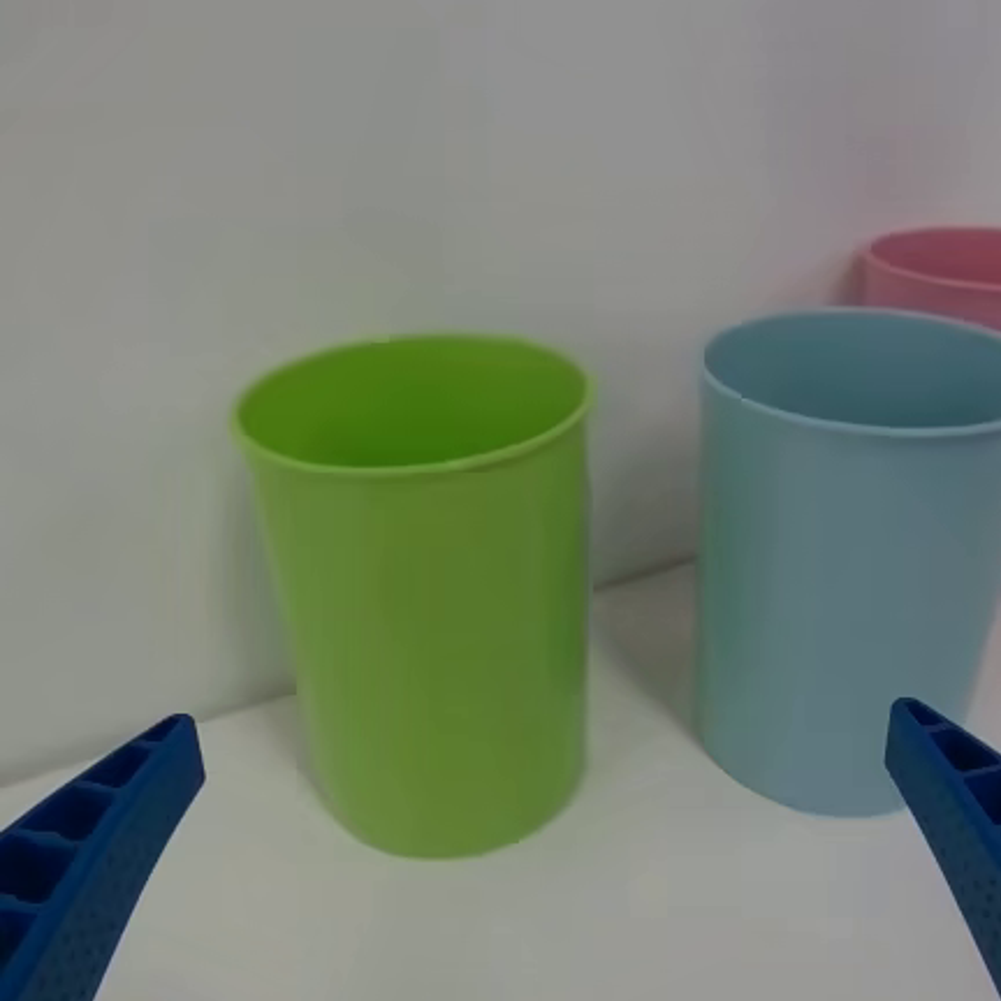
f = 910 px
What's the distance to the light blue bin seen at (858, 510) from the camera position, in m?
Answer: 0.388 m
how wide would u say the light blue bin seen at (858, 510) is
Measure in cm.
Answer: 14.6 cm
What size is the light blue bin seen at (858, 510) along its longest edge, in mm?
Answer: 269 mm
